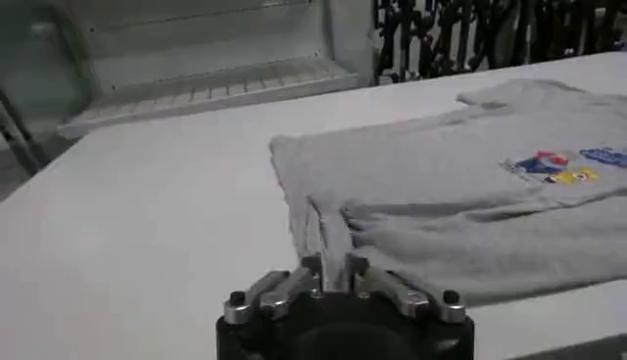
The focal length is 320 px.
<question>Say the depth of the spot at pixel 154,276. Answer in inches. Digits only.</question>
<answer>11.3</answer>
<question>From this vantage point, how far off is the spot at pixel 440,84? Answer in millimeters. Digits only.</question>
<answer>680</answer>
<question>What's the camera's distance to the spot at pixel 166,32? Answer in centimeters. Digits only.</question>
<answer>118.8</answer>
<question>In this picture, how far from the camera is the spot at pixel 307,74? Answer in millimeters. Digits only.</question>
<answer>1137</answer>
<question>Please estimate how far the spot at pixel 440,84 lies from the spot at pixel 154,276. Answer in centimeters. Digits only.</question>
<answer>63.9</answer>
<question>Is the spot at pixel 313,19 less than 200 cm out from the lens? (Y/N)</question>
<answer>Y</answer>
